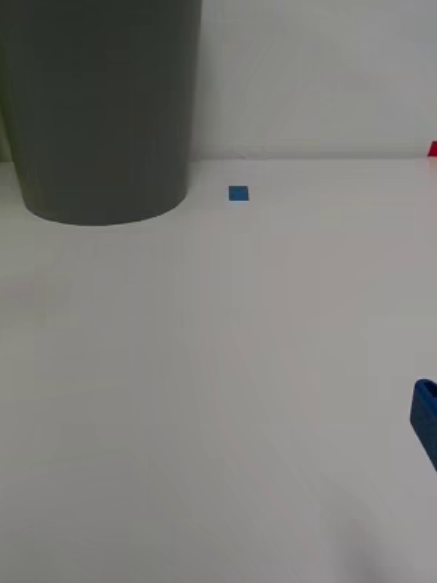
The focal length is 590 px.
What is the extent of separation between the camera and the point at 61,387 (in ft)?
1.04

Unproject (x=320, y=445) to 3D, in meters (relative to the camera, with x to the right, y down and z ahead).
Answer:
(0.048, 0.073, 0.288)

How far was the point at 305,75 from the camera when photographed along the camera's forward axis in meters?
0.61

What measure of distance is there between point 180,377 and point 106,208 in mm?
212

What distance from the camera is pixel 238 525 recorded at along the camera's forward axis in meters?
0.25

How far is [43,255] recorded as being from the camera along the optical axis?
0.45 m

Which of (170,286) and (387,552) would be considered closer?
(387,552)

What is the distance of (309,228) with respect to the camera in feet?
1.65

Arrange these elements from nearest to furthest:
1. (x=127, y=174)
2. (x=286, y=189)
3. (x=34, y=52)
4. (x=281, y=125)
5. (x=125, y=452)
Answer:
(x=125, y=452)
(x=34, y=52)
(x=127, y=174)
(x=286, y=189)
(x=281, y=125)

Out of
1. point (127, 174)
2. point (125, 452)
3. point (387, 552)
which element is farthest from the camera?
point (127, 174)

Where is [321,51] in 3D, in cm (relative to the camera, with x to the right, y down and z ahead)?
(10.9, -25.4, 60.2)

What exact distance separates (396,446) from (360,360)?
2.62 inches

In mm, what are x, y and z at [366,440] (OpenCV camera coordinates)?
(71, 71, 291)

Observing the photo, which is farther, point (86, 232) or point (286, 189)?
point (286, 189)

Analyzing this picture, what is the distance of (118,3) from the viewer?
0.39 metres

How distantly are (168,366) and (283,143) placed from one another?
39.4 cm

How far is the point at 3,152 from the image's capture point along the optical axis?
0.64 m

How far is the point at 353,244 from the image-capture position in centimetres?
47.8

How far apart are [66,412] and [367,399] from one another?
0.16 metres

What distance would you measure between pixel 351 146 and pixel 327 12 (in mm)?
151

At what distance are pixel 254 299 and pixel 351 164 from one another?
0.32 m

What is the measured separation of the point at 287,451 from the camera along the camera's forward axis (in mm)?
284

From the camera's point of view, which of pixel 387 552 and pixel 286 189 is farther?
pixel 286 189
